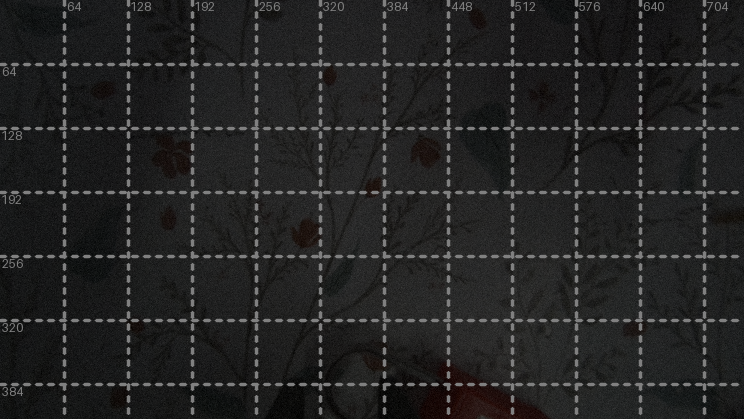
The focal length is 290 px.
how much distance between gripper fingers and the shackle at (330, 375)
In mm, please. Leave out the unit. 22
